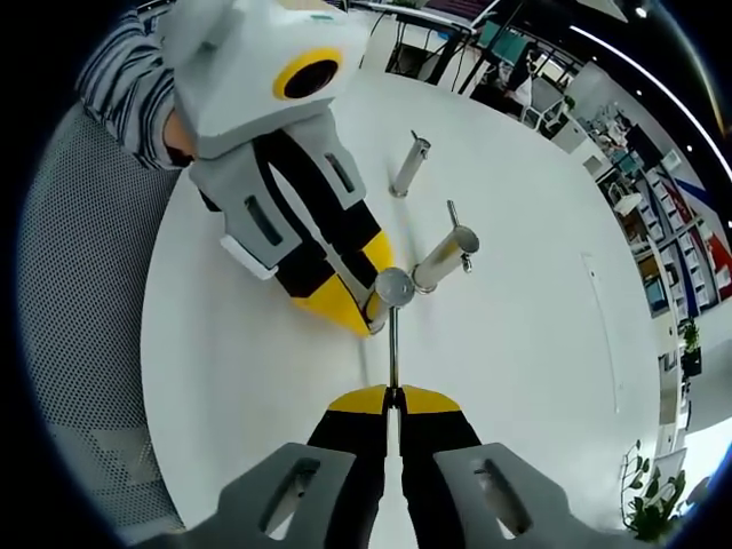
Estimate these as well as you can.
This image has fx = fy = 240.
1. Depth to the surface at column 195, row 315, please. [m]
0.131
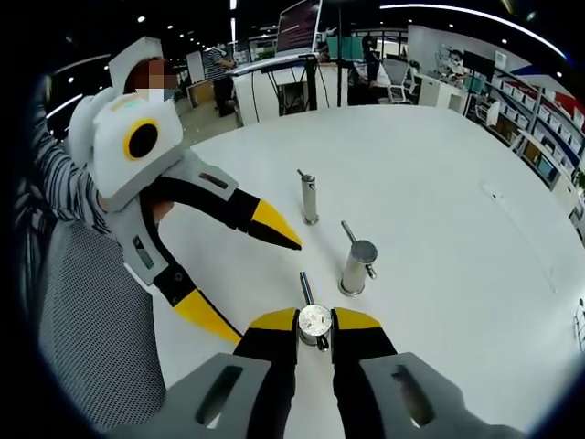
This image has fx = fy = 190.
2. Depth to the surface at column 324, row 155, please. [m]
0.325
